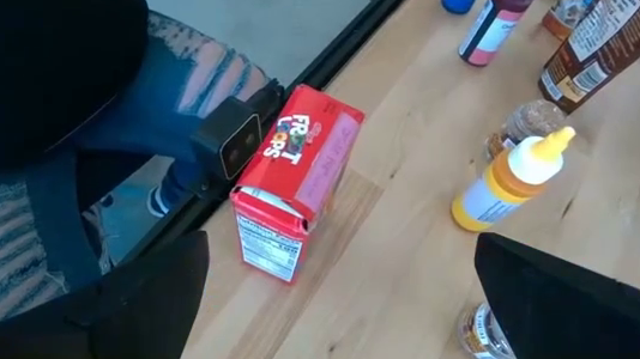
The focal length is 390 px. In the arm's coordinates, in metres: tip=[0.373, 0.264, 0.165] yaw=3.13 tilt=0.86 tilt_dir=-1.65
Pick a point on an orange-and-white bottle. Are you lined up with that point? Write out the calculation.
Orange-and-white bottle: pixel (518, 174)
Spot straight below the gripper: (304, 334)
Gap right in the image ≈ 0.126 m
Gap up in the image ≈ 0.084 m
Image right, in the arm's axes = (cos(yaw), sin(yaw)) = (cos(3.13), sin(3.13)) = (-1.000, 0.012)
Image up, in the arm's axes = (-sin(yaw), cos(yaw)) = (-0.012, -1.000)
Move = gap right · image right + gap up · image up = 0.126 · (-1.000, 0.012) + 0.084 · (-0.012, -1.000) = (-0.127, -0.082) m
Target = tip + move = (0.373, 0.264) + (-0.127, -0.082) = (0.246, 0.182) m
Distance to move = √((-0.127)² + (-0.082)²) = 0.151 m
Lined up (within 0.02 m)? 0.151 ≥ 0.02, so no
